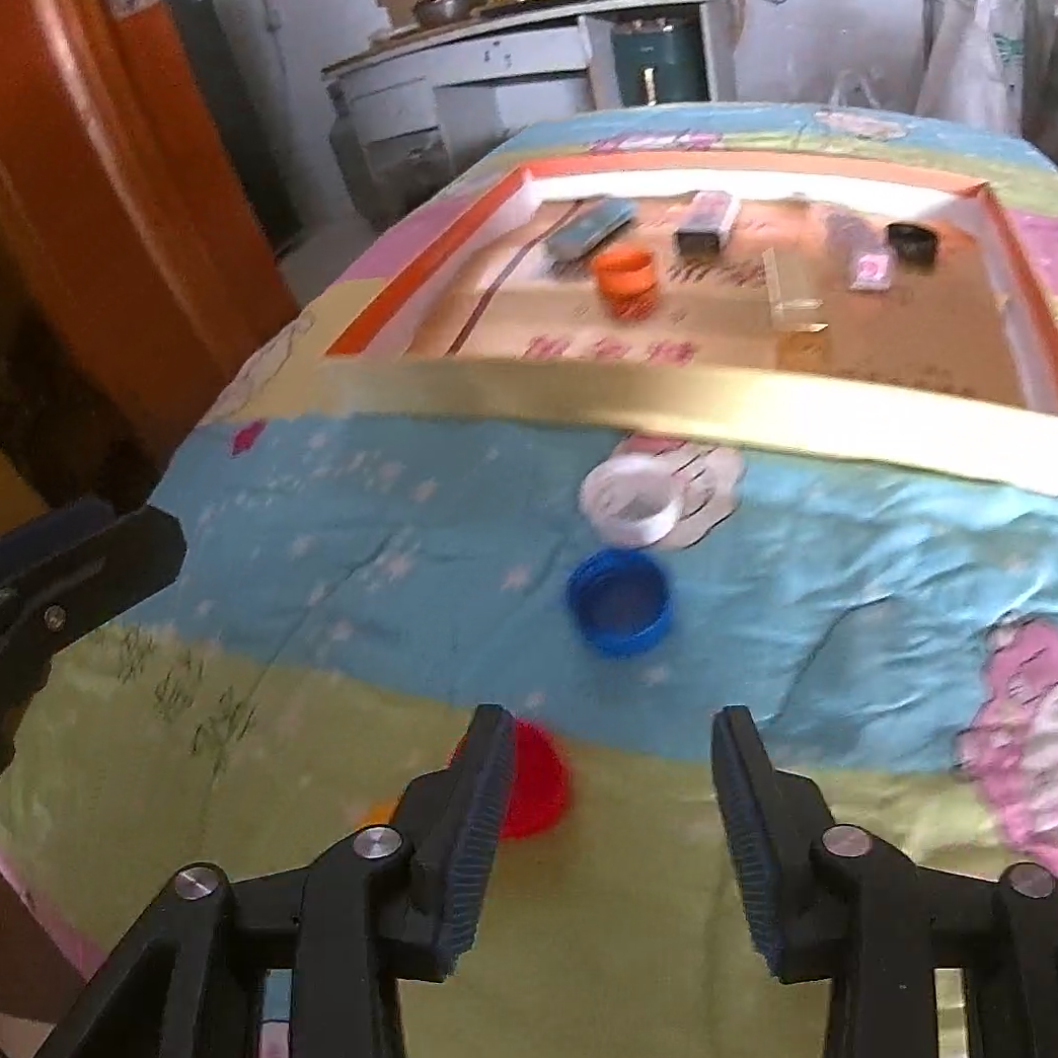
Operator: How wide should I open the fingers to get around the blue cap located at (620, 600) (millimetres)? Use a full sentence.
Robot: To grasp the blue cap located at (620, 600), the gripper must open about 29 millimetres.
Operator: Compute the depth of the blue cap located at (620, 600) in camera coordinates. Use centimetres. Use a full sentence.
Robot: The distance from the camera to the blue cap located at (620, 600) is 18.1 centimetres.
